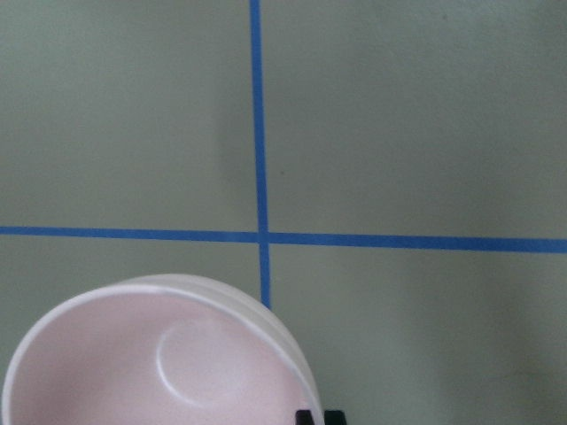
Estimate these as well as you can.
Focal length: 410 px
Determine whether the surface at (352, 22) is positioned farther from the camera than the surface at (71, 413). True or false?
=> True
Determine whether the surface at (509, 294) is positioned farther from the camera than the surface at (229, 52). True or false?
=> False
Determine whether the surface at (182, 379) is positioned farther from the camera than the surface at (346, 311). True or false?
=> False
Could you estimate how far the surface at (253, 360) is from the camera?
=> 20.9 cm
